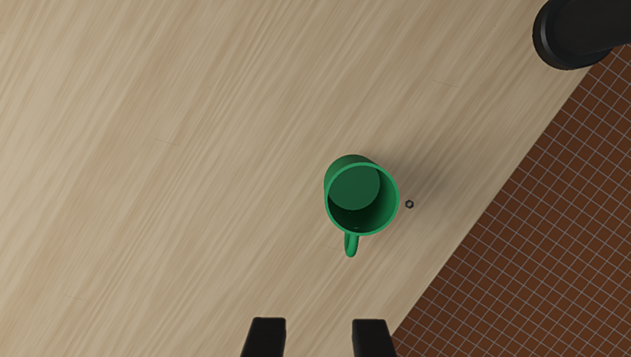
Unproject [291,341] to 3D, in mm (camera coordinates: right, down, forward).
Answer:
(-32, 218, 490)

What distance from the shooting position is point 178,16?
1.429 feet

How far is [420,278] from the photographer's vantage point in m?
0.475

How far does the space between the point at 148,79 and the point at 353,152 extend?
26.6 centimetres

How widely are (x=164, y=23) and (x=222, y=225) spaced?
25.4cm

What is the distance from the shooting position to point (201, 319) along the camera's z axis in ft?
1.601

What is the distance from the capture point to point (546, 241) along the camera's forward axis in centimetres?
110.5

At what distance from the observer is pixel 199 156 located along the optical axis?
0.458m

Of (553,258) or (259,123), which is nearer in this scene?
(259,123)

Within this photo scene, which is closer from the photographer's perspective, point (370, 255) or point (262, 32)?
point (262, 32)

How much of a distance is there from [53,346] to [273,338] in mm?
563

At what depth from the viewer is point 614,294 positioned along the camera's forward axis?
1124mm

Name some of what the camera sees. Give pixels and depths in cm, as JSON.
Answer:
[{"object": "mug", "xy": [359, 198], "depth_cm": 45.8}, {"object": "nut", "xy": [409, 207], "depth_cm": 45.8}]

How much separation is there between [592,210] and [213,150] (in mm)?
1147

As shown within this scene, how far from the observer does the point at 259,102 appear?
448 millimetres

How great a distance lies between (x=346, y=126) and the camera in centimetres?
45.0

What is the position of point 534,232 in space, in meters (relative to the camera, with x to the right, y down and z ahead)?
(0.657, 0.162, 1.102)
